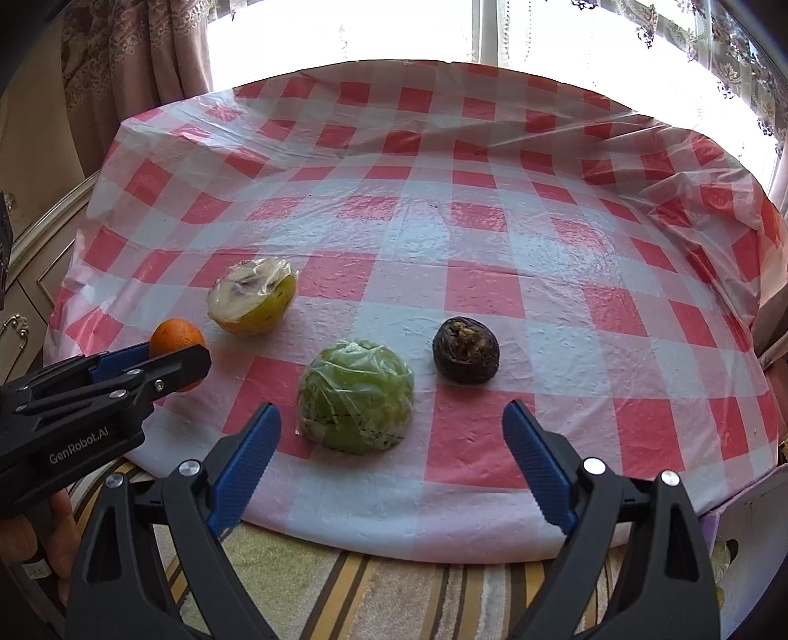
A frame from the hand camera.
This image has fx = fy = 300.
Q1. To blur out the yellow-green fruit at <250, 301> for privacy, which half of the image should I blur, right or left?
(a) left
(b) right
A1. a

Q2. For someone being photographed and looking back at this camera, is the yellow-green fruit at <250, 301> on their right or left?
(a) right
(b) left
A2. a

